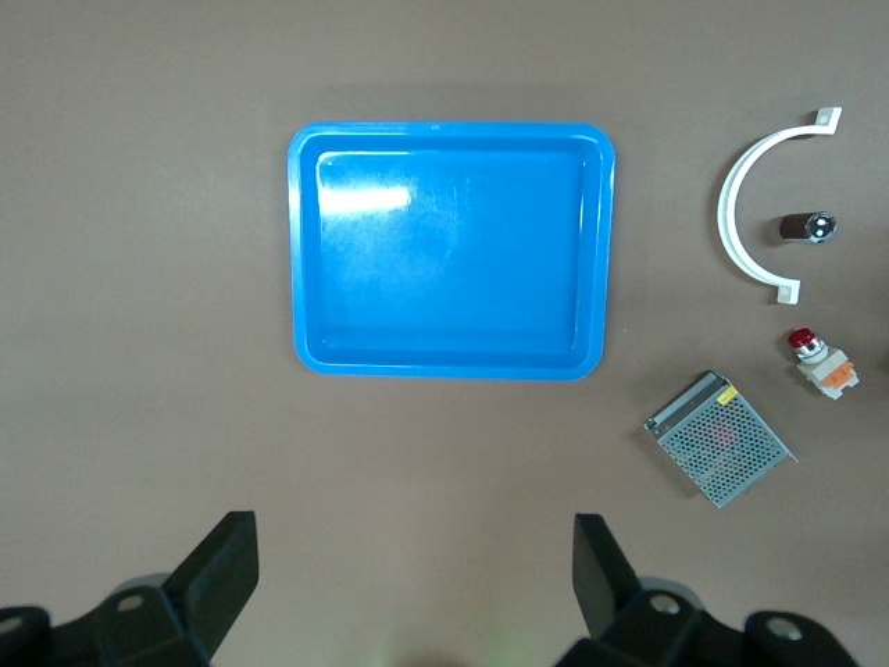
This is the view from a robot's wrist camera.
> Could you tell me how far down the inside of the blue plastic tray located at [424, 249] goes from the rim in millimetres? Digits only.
25
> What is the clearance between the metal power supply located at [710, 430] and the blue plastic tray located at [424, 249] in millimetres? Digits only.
94
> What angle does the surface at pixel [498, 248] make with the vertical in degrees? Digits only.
90
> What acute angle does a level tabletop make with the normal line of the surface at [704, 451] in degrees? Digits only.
87
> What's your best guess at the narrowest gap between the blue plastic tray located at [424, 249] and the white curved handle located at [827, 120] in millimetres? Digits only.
114
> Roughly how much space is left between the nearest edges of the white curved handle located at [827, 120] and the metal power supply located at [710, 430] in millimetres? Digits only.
98
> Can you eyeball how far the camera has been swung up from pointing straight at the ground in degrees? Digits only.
11
